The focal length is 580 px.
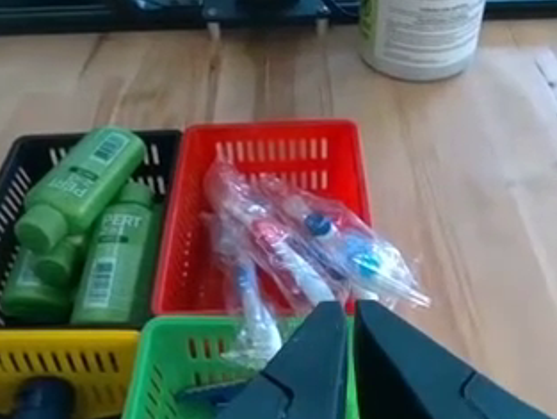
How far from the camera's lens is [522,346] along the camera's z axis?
1.036ft

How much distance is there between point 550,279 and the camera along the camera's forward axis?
1.139ft

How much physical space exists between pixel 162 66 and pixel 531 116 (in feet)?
1.072

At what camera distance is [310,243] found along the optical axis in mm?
298

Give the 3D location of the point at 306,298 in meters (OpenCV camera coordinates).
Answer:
(0.013, 0.041, 0.263)

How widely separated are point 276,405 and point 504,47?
55.0 centimetres

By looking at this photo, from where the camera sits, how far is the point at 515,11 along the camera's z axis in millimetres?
573

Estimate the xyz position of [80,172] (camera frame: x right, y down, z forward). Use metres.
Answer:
(-0.111, -0.021, 0.328)

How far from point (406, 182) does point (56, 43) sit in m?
0.380

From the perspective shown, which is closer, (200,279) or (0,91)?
(200,279)

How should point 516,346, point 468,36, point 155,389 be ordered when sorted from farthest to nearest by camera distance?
point 468,36 → point 516,346 → point 155,389

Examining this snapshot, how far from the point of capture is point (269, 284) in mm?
289

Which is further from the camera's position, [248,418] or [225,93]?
[225,93]

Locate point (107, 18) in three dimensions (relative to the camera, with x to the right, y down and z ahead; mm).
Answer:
(-170, -190, 583)

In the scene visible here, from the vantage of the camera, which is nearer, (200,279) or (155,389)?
(155,389)

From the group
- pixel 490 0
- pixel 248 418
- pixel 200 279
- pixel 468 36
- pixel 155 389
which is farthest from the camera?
pixel 490 0

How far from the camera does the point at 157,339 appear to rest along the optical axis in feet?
0.889

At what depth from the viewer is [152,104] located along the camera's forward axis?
49.7 cm

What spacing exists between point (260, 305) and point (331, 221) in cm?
7.0

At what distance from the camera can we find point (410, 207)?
1.301 ft

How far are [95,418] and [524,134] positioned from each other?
14.37 inches

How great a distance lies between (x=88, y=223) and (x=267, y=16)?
32.0cm

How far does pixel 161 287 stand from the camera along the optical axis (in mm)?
287
